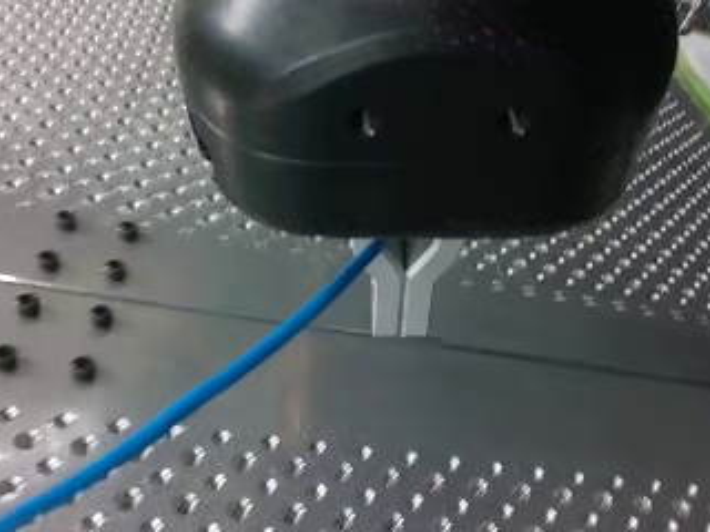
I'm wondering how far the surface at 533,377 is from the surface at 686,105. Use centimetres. 49.8 centimetres.
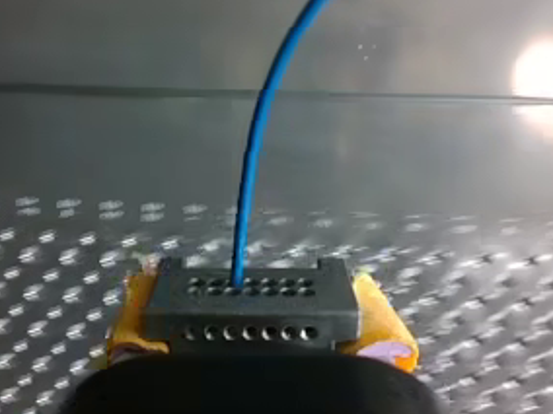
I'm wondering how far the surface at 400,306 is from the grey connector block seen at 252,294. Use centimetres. 17.5 centimetres.
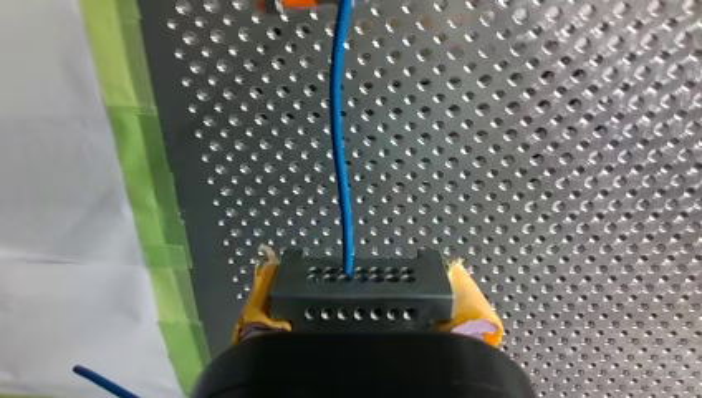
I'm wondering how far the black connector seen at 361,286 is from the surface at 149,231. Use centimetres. 36.9 centimetres.
